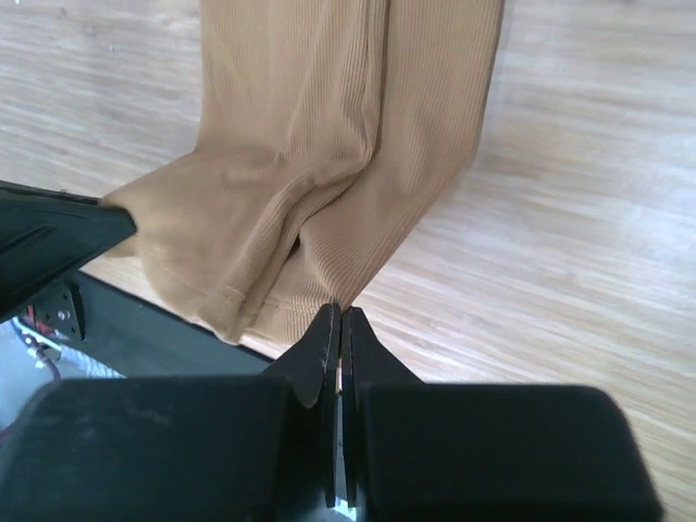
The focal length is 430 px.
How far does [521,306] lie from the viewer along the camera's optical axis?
0.22 m

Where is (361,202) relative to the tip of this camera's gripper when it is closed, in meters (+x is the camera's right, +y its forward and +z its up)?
(0.009, 0.056, 0.046)

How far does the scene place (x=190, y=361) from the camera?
1.205 feet

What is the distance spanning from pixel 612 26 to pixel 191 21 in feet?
0.69

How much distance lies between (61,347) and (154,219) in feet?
1.16

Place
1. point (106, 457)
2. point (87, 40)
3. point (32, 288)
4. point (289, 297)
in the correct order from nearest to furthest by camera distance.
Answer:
point (106, 457) → point (289, 297) → point (32, 288) → point (87, 40)

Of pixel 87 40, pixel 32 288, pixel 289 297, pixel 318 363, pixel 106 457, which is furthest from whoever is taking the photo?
pixel 87 40

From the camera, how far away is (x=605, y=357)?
20.9 cm

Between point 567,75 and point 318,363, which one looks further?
point 567,75

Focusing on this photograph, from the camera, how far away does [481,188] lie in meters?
0.20

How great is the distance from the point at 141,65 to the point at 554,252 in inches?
10.44

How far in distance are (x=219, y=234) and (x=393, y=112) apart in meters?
0.10

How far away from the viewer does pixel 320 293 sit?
157 mm

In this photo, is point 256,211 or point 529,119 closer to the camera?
point 529,119

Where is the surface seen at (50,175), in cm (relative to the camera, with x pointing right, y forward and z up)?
(-25.2, 35.5, 7.2)

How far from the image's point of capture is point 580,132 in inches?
6.94

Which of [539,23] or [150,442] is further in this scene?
[539,23]

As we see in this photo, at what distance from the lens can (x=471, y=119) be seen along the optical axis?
189mm

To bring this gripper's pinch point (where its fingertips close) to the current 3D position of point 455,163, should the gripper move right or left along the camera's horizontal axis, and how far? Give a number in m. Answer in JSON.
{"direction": "right", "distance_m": 0.052}

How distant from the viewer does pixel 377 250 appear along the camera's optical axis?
172mm

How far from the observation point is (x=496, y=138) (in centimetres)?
19.2

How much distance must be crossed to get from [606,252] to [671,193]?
1.35 inches

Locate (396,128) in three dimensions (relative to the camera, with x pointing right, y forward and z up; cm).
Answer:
(2.2, 20.4, 6.3)

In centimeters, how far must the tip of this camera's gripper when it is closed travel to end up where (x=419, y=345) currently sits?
12.1

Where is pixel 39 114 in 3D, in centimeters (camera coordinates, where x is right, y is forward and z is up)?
(-24.3, 33.1, 11.4)

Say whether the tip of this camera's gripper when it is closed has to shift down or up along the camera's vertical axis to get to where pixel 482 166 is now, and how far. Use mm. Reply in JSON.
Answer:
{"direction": "up", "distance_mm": 62}

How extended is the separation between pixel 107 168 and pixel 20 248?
14.7 cm
